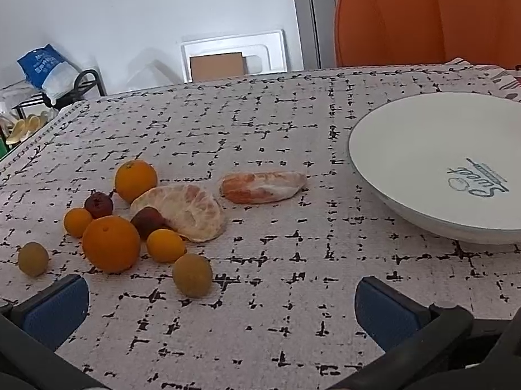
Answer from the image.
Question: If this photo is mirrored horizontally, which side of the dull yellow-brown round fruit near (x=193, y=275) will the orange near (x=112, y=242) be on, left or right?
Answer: right

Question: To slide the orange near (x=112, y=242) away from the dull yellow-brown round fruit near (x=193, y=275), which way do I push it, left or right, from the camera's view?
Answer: left

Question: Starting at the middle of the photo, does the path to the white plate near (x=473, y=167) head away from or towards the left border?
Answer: away from

